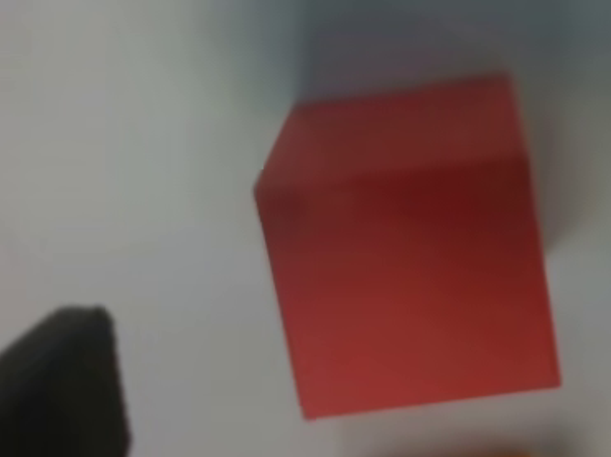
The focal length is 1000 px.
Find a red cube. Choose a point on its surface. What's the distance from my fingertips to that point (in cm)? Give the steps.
Where the fingertips would meet: pixel (445, 341), depth ~ 12.0 cm
Red cube: pixel (407, 247), depth ~ 15.0 cm
Forward = object depth - fingertip depth = 15.0 - 12.0 = 3.0 cm
Right of the fingertips ~ -0.5 cm
Down from the fingertips ~ -0.7 cm
Straight-line distance = sqrt(forward**2 + right**2 + down**2) = sqrt(3.0**2 + (-0.5)**2 + (-0.7)**2) = 3.1 cm
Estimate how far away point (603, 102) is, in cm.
19.4
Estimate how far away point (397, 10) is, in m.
0.19
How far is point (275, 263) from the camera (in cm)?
14.9
